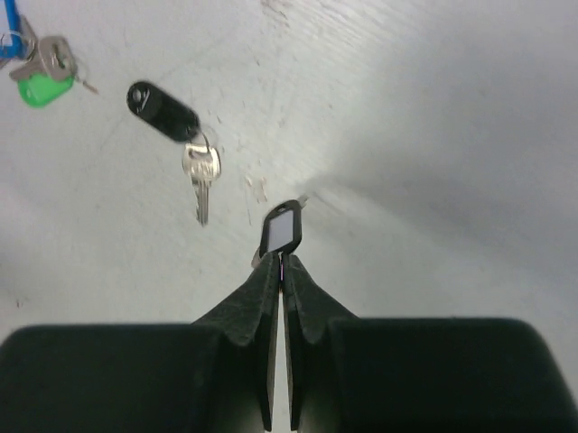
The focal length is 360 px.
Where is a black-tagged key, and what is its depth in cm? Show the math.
Position in the image: (149, 103)
Opposite edges: (129, 90), (196, 134)
Size in the image = sqrt((196 - 129)^2 + (134 - 90)^2) = 80 px
Real size ≈ 4.9 cm
Depth = focal length * real size / size in the image = 360 * 4.9 / 80 = 22.1 cm
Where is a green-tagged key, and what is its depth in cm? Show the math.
Position in the image: (39, 90)
Opposite edges: (46, 76), (46, 104)
Size in the image = 104 - 76 = 28 px
Real size ≈ 1.8 cm
Depth = focal length * real size / size in the image = 360 * 1.8 / 28 = 23.1 cm
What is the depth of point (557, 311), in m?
0.19
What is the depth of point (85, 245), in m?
0.28
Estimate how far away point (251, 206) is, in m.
0.22
